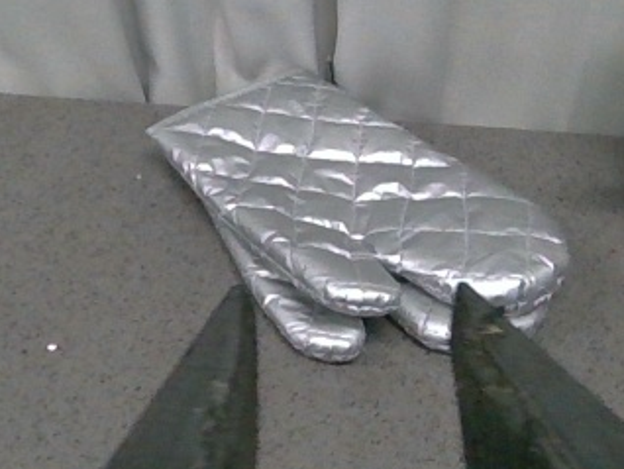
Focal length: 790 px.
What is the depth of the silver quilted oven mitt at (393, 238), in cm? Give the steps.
Physical span ≈ 27.1 cm
Opposite edges: (182, 112), (536, 323)
Apparent span = √((536 − 182)² + (323 − 112)²) = 412 px
Depth = focal length × physical span ÷ apparent span = 790 × 27.1 ÷ 412 = 52.0 cm
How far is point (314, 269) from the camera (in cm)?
42.2
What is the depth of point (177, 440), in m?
0.07
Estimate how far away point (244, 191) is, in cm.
49.3
